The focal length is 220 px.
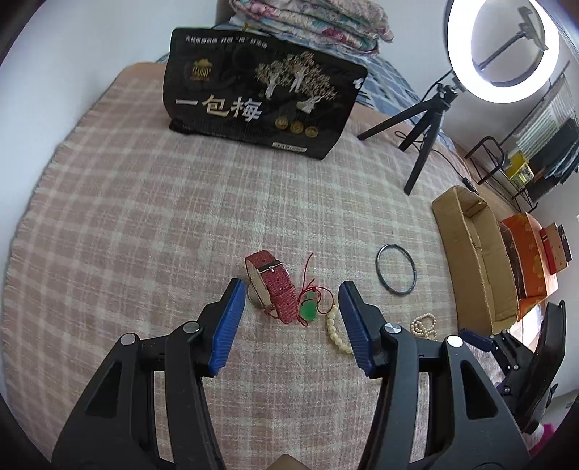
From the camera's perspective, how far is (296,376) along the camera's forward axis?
6.80 inches

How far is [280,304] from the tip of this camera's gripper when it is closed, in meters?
0.04

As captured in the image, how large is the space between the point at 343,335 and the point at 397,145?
404mm

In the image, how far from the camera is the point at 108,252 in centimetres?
16.7

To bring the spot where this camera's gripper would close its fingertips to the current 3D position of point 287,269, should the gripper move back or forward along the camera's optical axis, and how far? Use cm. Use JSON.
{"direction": "forward", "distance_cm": 9.0}

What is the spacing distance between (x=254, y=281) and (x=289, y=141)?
0.19 meters

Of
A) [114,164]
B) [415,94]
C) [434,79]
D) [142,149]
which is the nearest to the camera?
[114,164]

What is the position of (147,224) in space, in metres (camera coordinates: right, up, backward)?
(-0.145, 0.004, -0.194)

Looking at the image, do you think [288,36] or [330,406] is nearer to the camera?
[330,406]

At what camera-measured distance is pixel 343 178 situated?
307 mm

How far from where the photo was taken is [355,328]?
3.36 inches

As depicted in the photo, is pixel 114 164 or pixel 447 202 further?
pixel 447 202

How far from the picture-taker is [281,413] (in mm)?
151

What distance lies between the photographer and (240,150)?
0.28m

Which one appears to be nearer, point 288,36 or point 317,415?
point 317,415

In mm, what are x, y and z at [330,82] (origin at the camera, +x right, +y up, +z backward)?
(47, 170, -217)

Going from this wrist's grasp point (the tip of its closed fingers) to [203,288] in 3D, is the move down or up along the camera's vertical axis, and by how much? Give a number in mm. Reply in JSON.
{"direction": "down", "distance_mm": 20}

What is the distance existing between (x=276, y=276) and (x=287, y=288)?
12 millimetres

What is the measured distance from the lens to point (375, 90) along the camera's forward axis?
612 mm

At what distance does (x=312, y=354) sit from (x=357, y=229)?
15.9cm

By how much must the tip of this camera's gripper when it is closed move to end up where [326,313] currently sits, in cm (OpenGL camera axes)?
(3.6, -5.1, -8.0)

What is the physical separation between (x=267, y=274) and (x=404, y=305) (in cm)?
18.7

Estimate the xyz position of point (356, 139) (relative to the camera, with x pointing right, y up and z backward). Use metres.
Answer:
(0.122, 0.162, -0.372)

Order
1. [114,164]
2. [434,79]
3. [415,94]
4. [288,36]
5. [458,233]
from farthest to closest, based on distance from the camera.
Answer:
1. [434,79]
2. [415,94]
3. [288,36]
4. [458,233]
5. [114,164]

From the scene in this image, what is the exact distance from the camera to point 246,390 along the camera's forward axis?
0.15 meters

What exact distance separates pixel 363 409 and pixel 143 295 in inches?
9.73

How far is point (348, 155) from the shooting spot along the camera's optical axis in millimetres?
338
